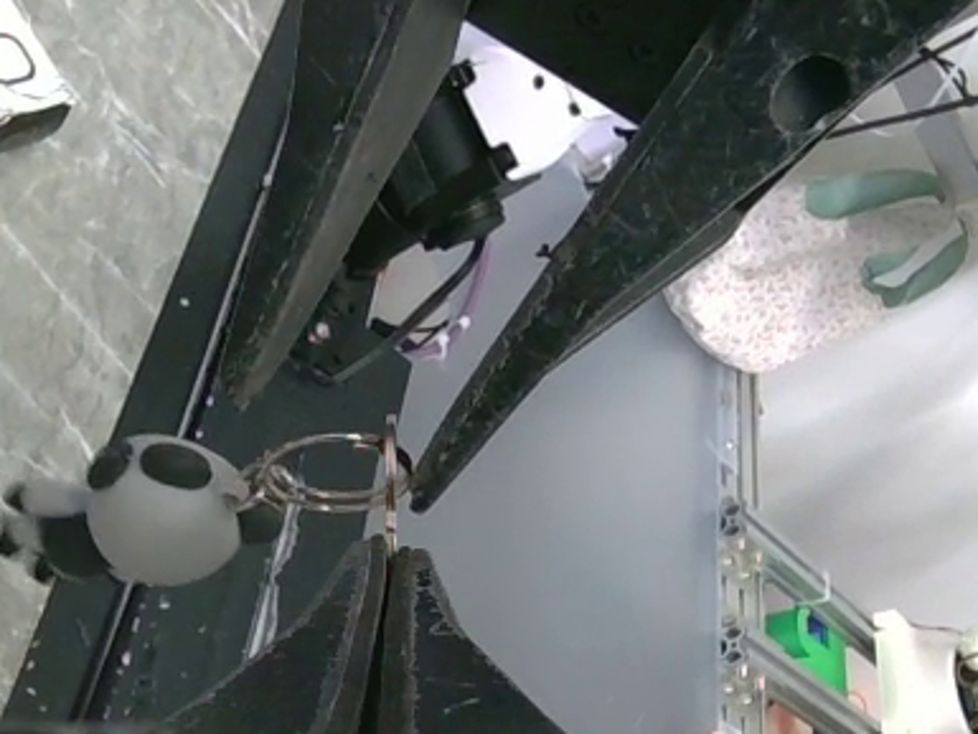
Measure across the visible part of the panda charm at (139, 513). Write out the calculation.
True size: about 2.5 cm
Edge pixels: (139, 435), (139, 582)
Size in pixels = 582 - 435 = 147 px
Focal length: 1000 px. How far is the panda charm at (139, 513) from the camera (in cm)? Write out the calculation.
Distance from the camera = focal length * true size / size in pixels = 1000 * 2.5 / 147 = 17.0 cm
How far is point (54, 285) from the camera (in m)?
0.475
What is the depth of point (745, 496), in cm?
91.5
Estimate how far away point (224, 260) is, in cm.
56.2
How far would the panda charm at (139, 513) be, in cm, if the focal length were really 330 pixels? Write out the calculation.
Distance from the camera = focal length * true size / size in pixels = 330 * 2.5 / 147 = 5.6 cm
